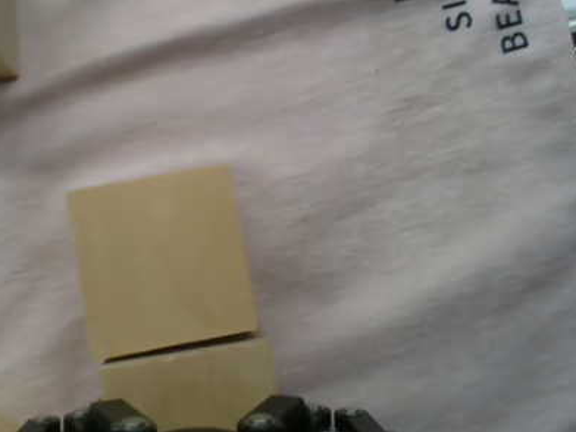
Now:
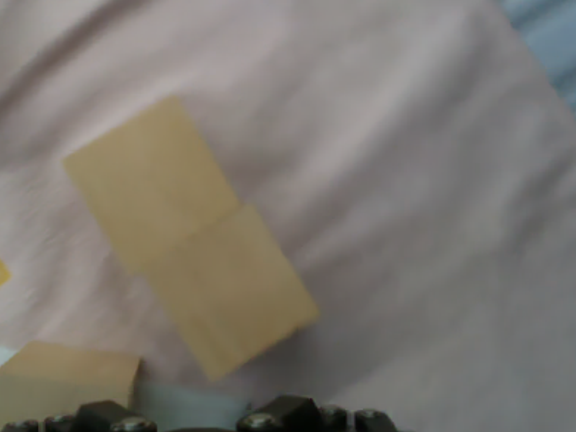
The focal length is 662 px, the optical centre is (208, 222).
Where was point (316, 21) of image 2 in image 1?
[409, 143]
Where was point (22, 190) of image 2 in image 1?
[11, 204]
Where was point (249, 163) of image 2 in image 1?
[276, 271]
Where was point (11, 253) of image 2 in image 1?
out of view
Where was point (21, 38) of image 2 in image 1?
[78, 40]
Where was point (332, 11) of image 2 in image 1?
[431, 139]
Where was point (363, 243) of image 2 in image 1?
[374, 412]
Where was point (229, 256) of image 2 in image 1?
[218, 380]
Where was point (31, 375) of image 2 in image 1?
out of view
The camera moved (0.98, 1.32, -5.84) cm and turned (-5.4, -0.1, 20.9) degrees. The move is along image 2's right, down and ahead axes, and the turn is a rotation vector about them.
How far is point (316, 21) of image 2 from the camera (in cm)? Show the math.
In image 1: (409, 143)
Lens distortion: small
Corrected for the turn = (409, 143) rotated by (5.4, 0.1, -20.9) degrees = (361, 11)
Shift in x = 361 − 316 = 45 px
Pixels from centre = 361 − 208 = 153 px
Depth = (focal length × move right − pixels from centre × move ahead) ÷ shift = (662 × 0.98 − 153 × (-5.84)) ÷ 45 = (648.76 − (-893.52)) ÷ 45 = 1542.28 ÷ 45 = 34.3 cm
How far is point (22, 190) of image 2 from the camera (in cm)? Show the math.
In image 1: (11, 204)
Lens distortion: small
Corrected for the turn = (11, 204) rotated by (5.4, 0.1, -20.9) degrees = (7, 214)
Shift in y = 214 − 190 = 24 px
Pixels from centre = 214 − 222 = -8 px
Depth = (focal length × move down − pixels from centre × move ahead) ÷ shift = (662 × 1.32 − (-8) × (-5.84)) ÷ 24 = (873.84 − 46.72) ÷ 24 = 827.12 ÷ 24 = 34.5 cm
